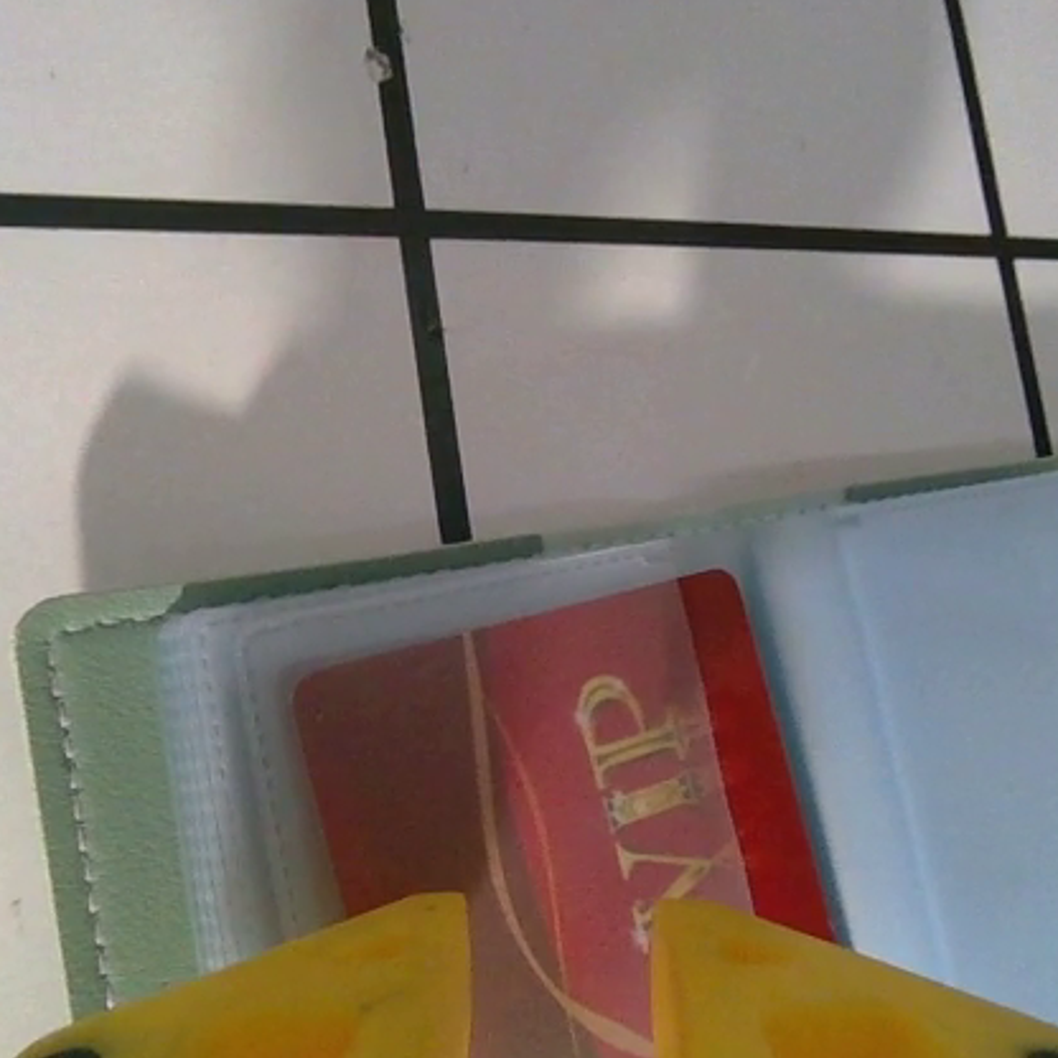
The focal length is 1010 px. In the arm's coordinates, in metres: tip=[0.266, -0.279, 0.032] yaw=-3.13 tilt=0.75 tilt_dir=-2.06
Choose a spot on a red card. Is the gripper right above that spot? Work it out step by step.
Red card: pixel (548, 728)
Where the gripper would land: (520, 932)
Gap right in the image ≈ 0.003 m
Gap up in the image ≈ 0.021 m
Image right, in the arm's axes = (cos(yaw), sin(yaw)) = (cos(-3.13), sin(-3.13)) = (-1.000, -0.012)
Image up, in the arm's axes = (-sin(yaw), cos(yaw)) = (0.012, -1.000)
Move = gap right × image right + gap up × image up = 0.003 × (-1.000, -0.012) + 0.021 × (0.012, -1.000) = (-0.003, -0.021) m
Goal = tip + move = (0.266, -0.279) + (-0.003, -0.021) = (0.263, -0.300) m
Distance to move = √((-0.003)² + (-0.021)²) = 0.021 m
Lined up (within 0.02 m)? 0.021 ≥ 0.02, so no
